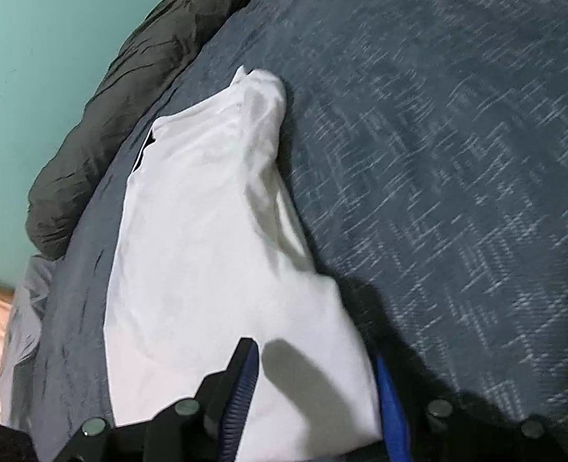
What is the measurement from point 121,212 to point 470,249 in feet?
1.850

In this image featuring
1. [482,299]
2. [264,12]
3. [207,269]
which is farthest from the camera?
[264,12]

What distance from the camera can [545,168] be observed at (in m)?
0.079

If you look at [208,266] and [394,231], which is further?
[208,266]

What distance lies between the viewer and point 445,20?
0.481ft

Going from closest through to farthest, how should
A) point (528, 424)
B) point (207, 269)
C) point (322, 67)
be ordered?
point (528, 424), point (207, 269), point (322, 67)

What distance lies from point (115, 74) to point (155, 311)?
3.048 feet

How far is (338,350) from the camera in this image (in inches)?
4.29

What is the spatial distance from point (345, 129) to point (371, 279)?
3.64 inches

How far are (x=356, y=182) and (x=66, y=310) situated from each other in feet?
2.699

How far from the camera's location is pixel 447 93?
0.126 meters

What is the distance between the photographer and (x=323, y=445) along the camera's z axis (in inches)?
3.83

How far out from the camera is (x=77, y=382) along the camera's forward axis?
1.295 ft

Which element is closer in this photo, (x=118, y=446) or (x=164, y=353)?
(x=118, y=446)

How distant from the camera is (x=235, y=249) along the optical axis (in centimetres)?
17.2

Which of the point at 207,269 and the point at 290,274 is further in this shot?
the point at 207,269

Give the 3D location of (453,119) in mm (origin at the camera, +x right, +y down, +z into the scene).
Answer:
(70, -49, 118)

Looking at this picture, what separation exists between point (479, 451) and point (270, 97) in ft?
0.801

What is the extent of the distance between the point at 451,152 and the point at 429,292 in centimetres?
5.7

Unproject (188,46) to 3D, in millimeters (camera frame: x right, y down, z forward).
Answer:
(-259, -494, 734)

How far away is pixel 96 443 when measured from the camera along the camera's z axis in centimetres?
6.0

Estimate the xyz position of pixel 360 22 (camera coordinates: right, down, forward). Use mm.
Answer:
(57, -171, 218)

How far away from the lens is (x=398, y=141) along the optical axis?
0.449 feet
